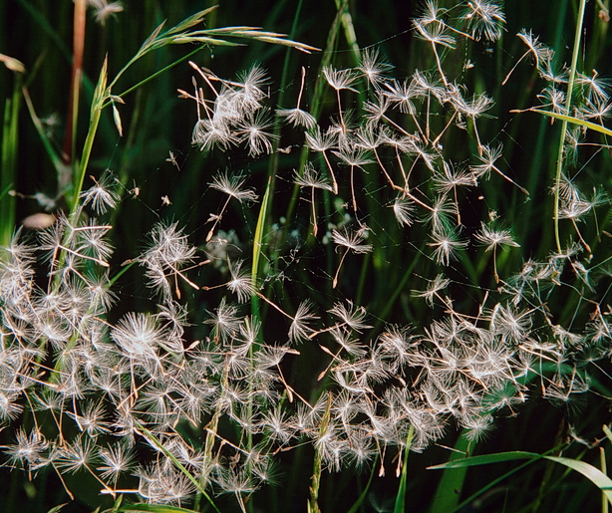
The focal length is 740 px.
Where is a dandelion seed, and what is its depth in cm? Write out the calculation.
Position in the image: (231, 192)
Edges: (206, 241), (240, 175)
Size in pixels = sqrt((240 - 206)**2 + (241 - 175)**2) = 74 px
Real size ~ 1.5 cm
Depth = focal length * real size / size in pixels = 740 * 1.5 / 74 = 15.0 cm
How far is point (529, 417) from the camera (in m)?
0.164
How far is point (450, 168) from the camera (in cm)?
15.3
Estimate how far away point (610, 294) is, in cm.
16.1
